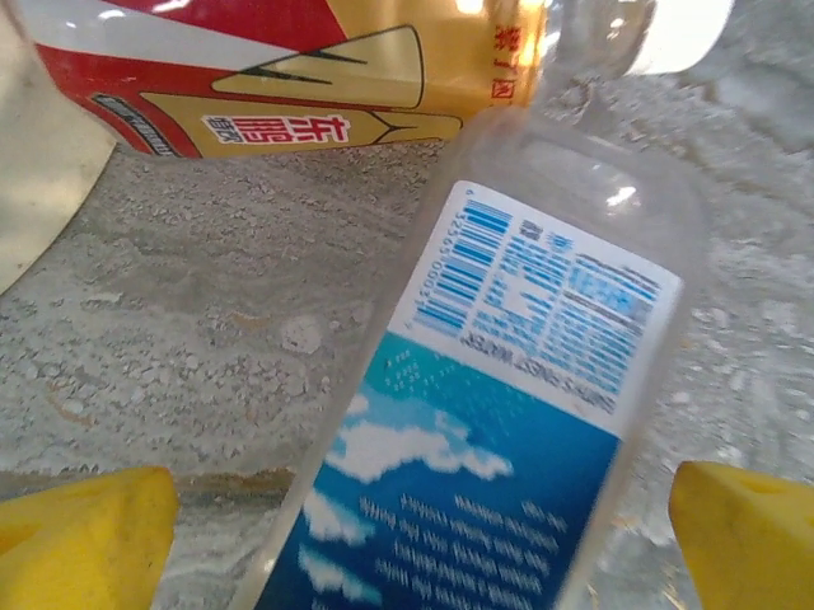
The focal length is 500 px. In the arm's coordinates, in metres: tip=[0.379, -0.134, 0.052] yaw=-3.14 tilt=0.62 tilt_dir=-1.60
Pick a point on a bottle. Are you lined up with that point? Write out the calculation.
Bottle: at (459, 483)
Where the gripper would land if lowered straight down: (420, 493)
Error right in the image ≈ 0.006 m
Error up in the image ≈ 0.005 m
Image right, in the arm's axes = (cos(yaw), sin(yaw)) = (cos(-3.14), sin(-3.14)) = (-1.000, -0.002)
Image up, in the arm's axes = (-sin(yaw), cos(yaw)) = (0.002, -1.000)
Move = error right · image right + error up · image up = 0.006 · (-1.000, -0.002) + 0.005 · (0.002, -1.000) = (-0.006, -0.005) m
New position = tip + move = (0.379, -0.134) + (-0.006, -0.005) = (0.373, -0.139) m
Length of the move = √((-0.006)² + (-0.005)²) = 0.008 m
Lined up (within 0.02 m)? 0.008 < 0.02, so yes
